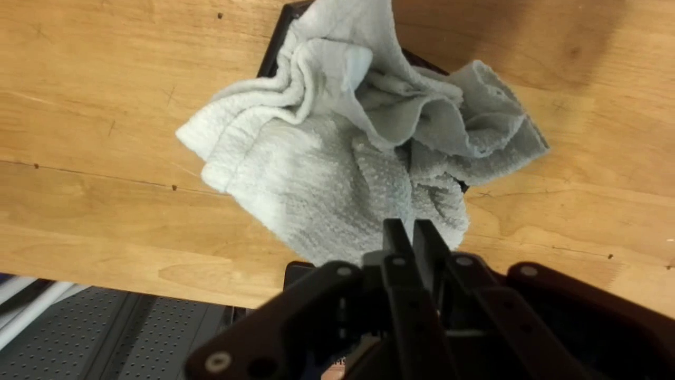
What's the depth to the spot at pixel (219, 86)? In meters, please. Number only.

0.335

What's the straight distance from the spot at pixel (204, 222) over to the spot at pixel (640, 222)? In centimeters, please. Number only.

43.9

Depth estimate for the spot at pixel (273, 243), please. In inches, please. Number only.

16.3

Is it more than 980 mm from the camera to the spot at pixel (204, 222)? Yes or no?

No

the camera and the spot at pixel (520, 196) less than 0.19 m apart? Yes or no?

No

